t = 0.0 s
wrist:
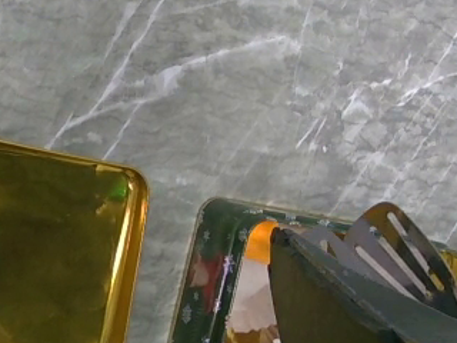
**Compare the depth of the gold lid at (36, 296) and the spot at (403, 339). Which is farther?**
the gold lid at (36, 296)

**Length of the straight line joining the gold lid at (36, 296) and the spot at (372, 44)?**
around 0.269 m

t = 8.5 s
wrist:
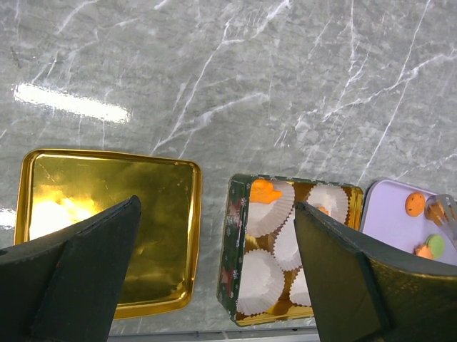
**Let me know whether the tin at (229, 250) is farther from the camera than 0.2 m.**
yes

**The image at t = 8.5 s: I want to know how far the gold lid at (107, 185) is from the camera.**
around 0.295 m

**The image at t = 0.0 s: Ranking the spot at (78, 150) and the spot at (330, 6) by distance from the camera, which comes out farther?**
the spot at (330, 6)

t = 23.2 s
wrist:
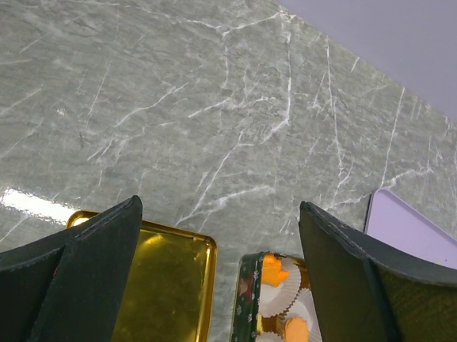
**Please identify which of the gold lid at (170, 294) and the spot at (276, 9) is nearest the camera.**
the gold lid at (170, 294)

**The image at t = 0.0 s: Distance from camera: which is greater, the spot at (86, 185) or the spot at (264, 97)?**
the spot at (264, 97)

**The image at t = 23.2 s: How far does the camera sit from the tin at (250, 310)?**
around 0.356 m

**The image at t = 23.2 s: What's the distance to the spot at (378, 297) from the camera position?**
around 0.070 m

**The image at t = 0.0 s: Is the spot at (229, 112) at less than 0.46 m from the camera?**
yes

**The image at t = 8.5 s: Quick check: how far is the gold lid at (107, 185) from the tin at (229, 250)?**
around 0.155 m

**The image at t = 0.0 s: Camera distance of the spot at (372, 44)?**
around 0.389 m

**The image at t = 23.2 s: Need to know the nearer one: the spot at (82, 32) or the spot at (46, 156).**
the spot at (46, 156)

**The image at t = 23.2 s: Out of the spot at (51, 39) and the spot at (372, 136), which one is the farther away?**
the spot at (372, 136)

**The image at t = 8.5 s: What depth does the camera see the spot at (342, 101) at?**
around 0.411 m

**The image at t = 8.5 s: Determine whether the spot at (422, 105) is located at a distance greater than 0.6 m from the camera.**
no

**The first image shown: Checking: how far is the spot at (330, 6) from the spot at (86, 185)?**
around 0.194 m

